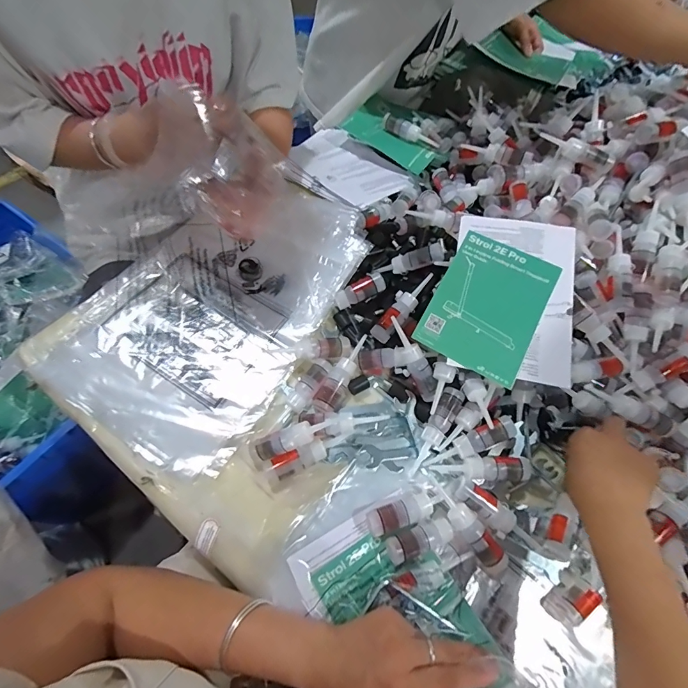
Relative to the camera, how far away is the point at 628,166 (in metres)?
0.532

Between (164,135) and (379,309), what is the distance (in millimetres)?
335

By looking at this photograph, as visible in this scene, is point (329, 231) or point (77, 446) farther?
point (77, 446)

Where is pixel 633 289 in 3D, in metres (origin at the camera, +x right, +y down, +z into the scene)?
(0.362, -0.068, 0.480)

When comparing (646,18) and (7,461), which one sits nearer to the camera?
(646,18)

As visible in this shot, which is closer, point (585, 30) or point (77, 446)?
point (585, 30)

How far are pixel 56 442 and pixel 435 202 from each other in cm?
79.5

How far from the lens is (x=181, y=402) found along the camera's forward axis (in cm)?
45.1

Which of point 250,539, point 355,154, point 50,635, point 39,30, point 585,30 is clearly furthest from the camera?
point 355,154

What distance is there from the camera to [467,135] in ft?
2.205

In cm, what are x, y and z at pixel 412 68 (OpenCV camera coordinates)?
(12.7, -51.0, 71.0)

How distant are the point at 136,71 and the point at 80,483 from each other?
81.4 cm

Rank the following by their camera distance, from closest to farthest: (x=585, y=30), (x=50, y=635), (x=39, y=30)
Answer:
1. (x=50, y=635)
2. (x=39, y=30)
3. (x=585, y=30)

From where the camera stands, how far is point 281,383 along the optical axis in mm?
475

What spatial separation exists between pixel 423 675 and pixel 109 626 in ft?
0.860

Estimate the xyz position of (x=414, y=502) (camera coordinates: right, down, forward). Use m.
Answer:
(0.075, 0.171, 0.414)

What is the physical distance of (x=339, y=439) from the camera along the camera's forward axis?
44.8cm

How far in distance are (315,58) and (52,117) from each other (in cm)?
48.8

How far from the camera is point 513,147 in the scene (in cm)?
61.0

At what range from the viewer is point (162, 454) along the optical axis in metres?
0.432

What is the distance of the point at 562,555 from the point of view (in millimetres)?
403

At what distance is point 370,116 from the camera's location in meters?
0.719

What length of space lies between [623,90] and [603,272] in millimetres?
307
